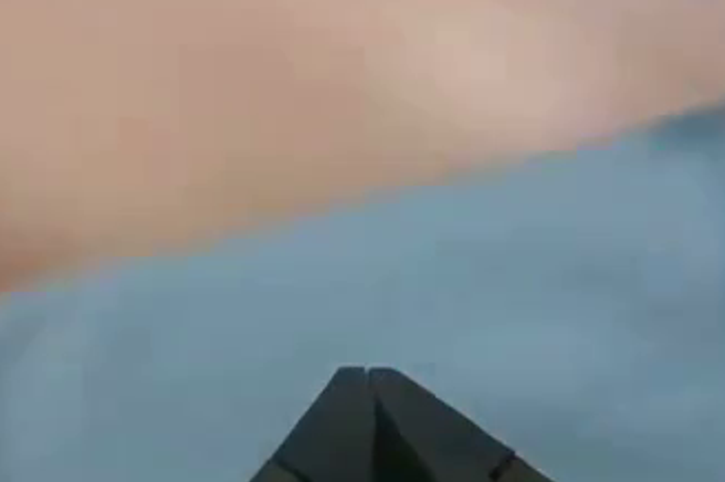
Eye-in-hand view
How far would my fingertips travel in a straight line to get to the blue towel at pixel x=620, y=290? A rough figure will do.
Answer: The distance separating the blue towel from the fingertips is 3 inches.
